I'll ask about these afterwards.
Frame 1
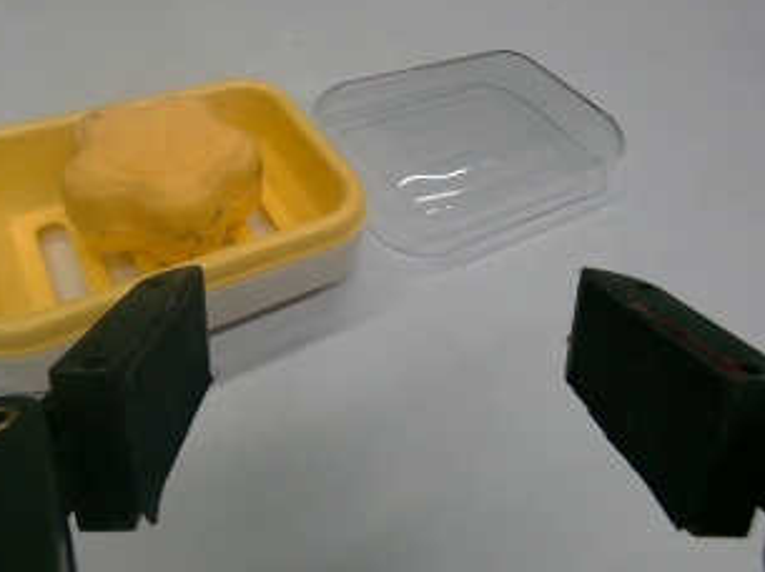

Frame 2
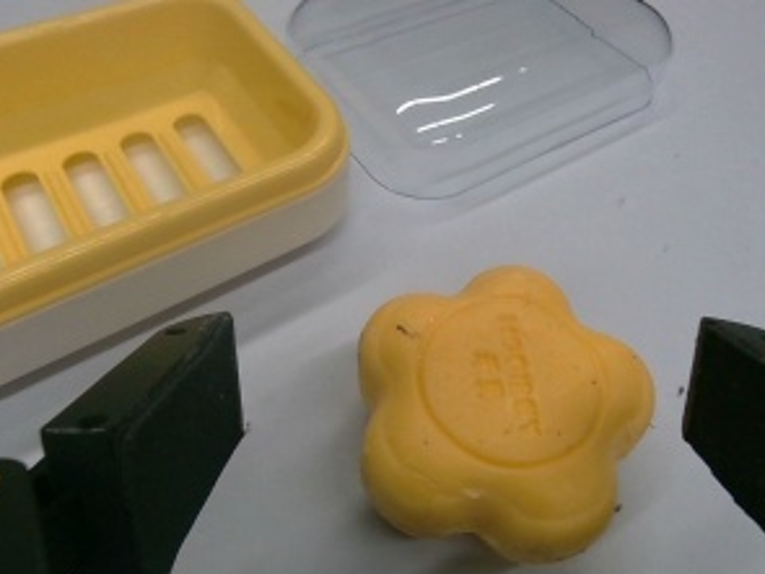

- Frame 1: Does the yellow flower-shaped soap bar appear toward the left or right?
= left
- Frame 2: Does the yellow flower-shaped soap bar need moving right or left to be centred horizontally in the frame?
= left
